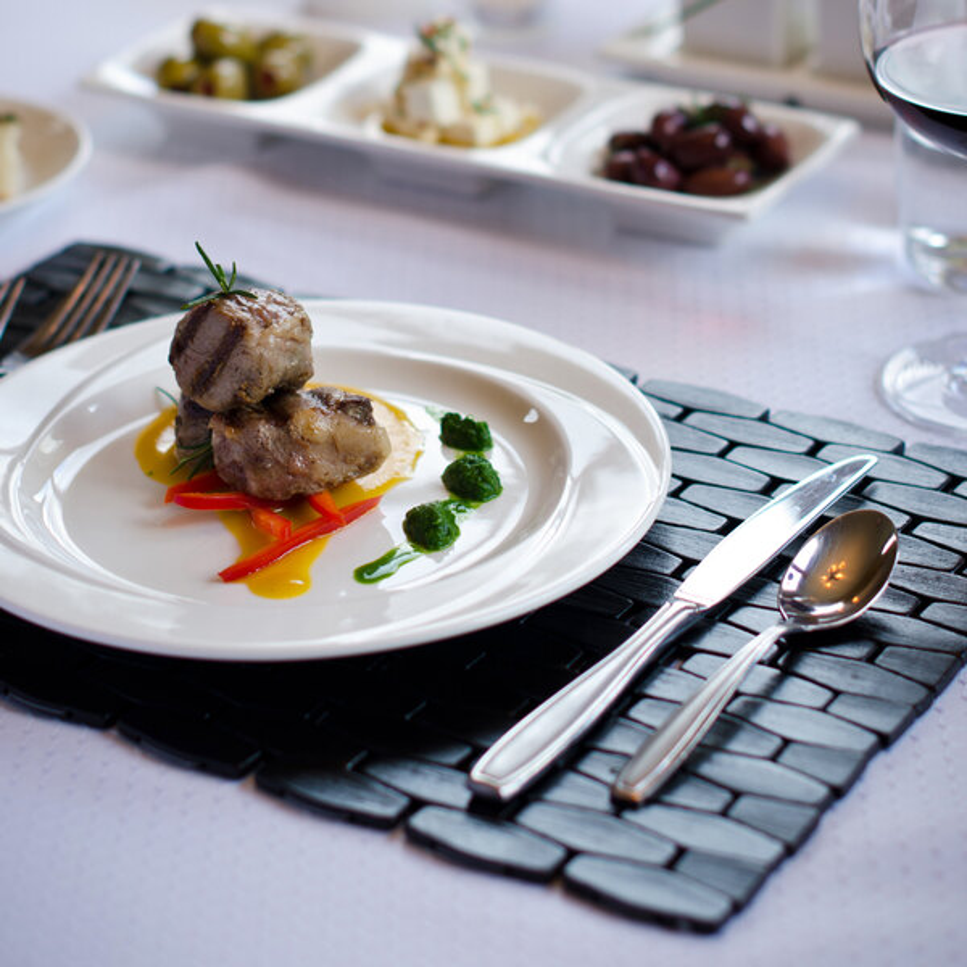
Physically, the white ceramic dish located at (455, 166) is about 39.1 cm in length.
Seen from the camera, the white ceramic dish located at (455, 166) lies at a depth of 95.1 cm.
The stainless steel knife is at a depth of 62.7 cm.
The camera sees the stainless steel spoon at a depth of 64.9 cm.
